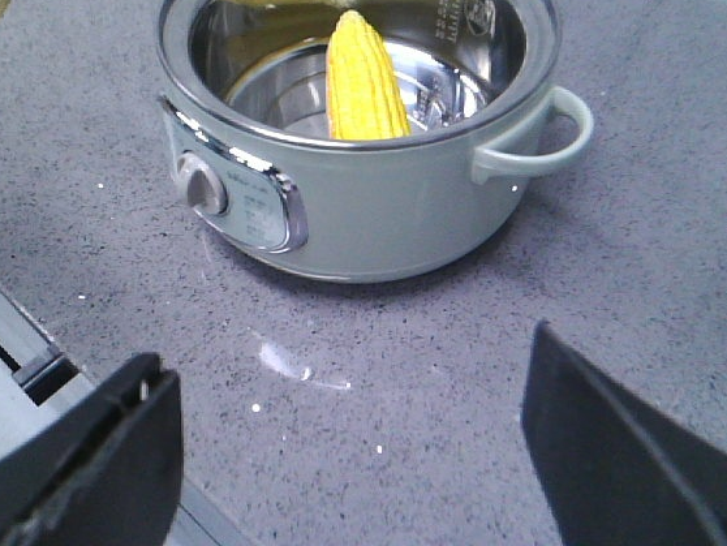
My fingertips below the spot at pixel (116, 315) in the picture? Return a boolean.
True
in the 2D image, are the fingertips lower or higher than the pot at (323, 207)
Lower
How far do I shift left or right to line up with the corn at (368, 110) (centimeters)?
1.4 centimeters to the right
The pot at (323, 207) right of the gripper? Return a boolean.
False
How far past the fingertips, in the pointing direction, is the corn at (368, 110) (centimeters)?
28.4 centimeters
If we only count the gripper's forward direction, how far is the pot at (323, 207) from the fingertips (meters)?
0.219 meters
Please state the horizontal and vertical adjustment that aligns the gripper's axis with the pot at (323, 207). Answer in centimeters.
1.1 centimeters to the left, 4.2 centimeters down
